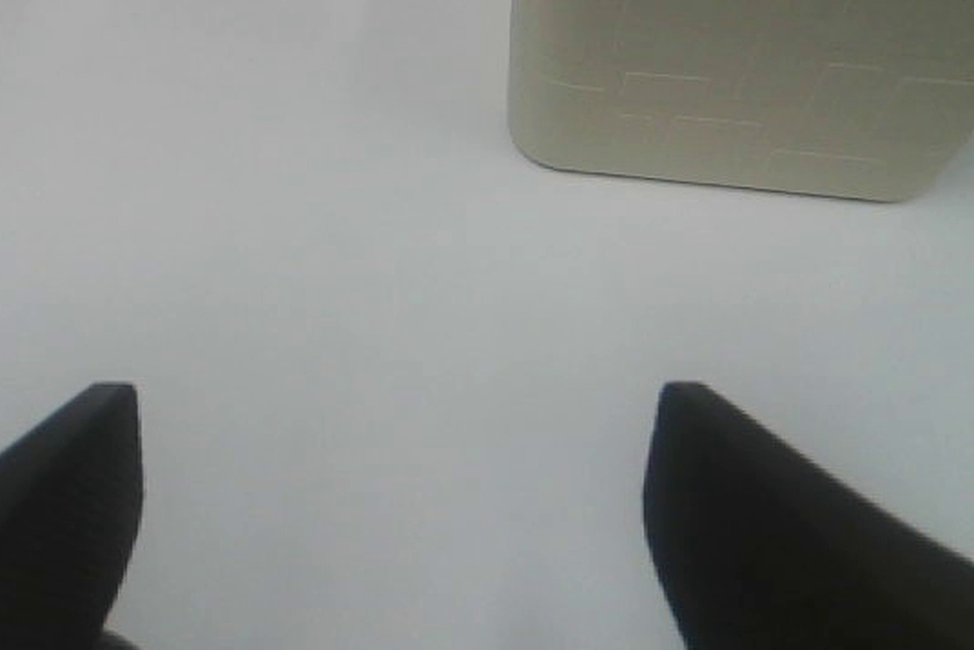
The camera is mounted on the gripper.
gripper advance to level with the beige bin near (740, 26) (inches) ... 11.3
vertical error from the gripper axis to the beige bin near (740, 26), wrist view (inches) ... up: 0.3
lateral move to align with the beige bin near (740, 26) (inches) ... right: 6.0
